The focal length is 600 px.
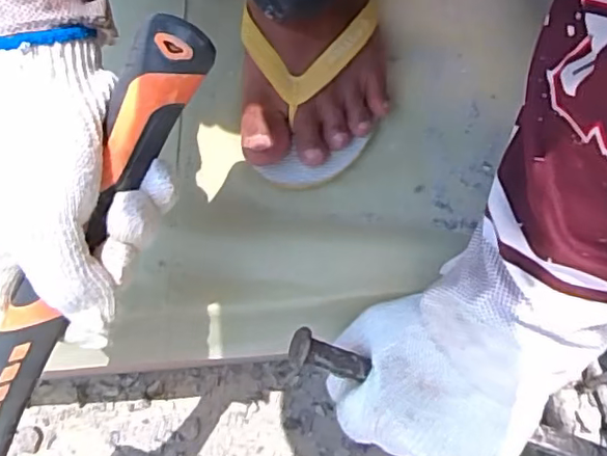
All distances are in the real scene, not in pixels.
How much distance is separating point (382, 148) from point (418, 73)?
71 mm

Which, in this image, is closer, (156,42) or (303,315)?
(156,42)

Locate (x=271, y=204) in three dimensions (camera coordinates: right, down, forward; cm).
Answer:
(-2.3, -1.8, 41.6)

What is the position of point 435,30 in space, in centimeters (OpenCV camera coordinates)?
(10.4, -15.7, 47.2)

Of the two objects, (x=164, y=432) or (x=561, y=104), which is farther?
(x=164, y=432)

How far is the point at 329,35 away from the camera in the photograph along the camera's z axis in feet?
1.35

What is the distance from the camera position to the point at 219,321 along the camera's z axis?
1.327ft

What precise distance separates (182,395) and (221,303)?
0.25 metres

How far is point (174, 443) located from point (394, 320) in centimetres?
32.6

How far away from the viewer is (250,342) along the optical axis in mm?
411

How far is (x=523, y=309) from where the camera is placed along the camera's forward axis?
1.003ft

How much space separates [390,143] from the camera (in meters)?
0.44

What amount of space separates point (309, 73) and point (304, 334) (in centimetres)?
17.5

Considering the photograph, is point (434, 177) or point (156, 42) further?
point (434, 177)

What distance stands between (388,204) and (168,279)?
6.21 inches

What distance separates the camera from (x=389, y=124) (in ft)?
1.45

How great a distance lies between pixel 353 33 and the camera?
1.357 feet

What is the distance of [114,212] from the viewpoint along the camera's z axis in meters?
0.27

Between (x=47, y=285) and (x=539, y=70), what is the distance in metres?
0.24

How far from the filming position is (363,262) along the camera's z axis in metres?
0.40

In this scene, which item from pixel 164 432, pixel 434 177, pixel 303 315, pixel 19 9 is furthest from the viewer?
pixel 164 432

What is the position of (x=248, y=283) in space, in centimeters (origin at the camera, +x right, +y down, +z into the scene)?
(-3.6, 3.3, 39.5)

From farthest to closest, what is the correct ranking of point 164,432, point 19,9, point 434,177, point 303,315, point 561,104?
point 164,432, point 434,177, point 303,315, point 561,104, point 19,9
